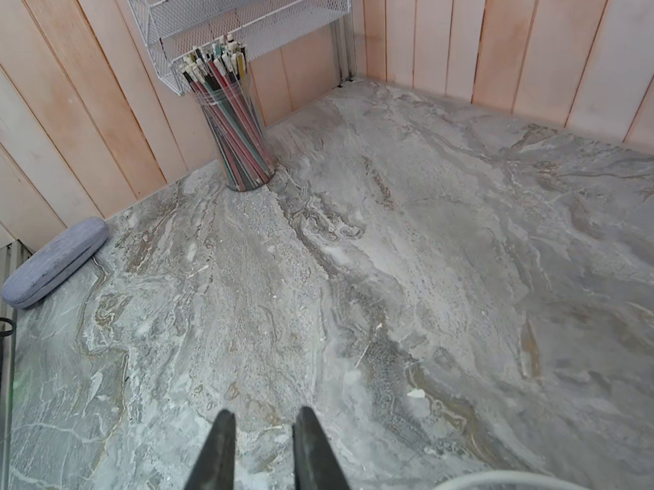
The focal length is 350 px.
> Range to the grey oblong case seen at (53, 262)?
From the lens, the grey oblong case seen at (53, 262) is about 42.5 cm away.
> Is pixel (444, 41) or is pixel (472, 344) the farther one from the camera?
Looking at pixel (444, 41) and pixel (472, 344), the one further back is pixel (444, 41).
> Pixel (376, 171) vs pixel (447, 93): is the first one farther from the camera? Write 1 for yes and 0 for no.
0
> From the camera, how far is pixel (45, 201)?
The distance between the camera and pixel (45, 201) comes out to 54.0 cm.
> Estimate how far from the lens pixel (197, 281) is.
Pixel (197, 281) sits 41.2 cm from the camera.
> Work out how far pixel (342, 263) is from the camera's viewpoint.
The range from the camera to pixel (342, 263) is 40.1 cm.
